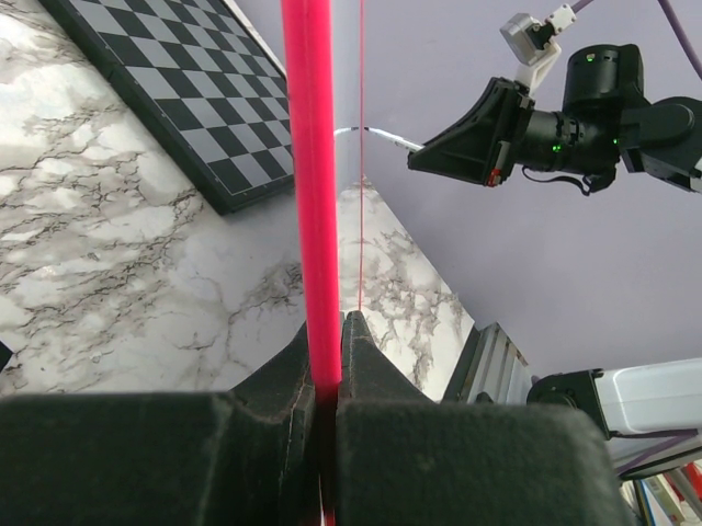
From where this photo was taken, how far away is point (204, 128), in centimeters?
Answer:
Its depth is about 39.8 cm.
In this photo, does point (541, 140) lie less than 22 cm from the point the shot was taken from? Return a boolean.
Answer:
false
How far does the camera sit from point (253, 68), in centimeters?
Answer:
56.0 cm.
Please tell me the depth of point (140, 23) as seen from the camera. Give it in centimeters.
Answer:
The depth is 42.0 cm.
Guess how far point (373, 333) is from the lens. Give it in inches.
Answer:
18.0 in from the camera.
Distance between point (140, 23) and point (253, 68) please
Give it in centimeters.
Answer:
16.2 cm or so.
